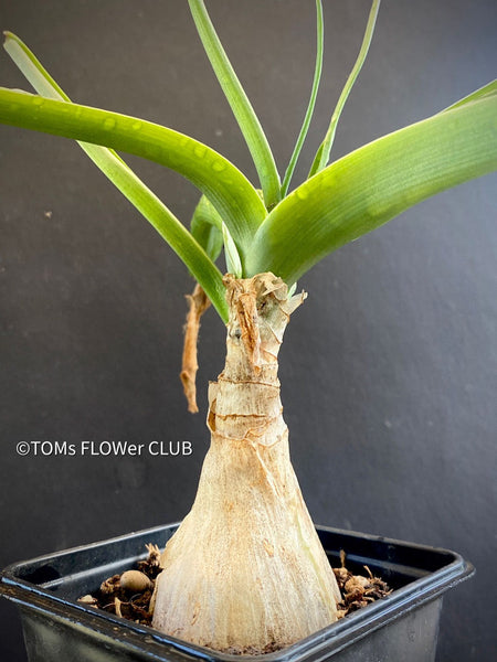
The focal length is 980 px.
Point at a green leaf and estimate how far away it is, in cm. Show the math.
Pixel: (208, 228)
Opposite edges: (202, 195), (214, 260)
Size in pixels = sqrt((214 - 202)^2 + (260 - 195)^2) = 66 px
True size: about 1.8 cm
Distance = focal length * true size / size in pixels = 980 * 1.8 / 66 = 26.7 cm
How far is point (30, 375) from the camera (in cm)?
34.9
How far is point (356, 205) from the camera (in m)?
0.196
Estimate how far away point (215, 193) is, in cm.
20.2
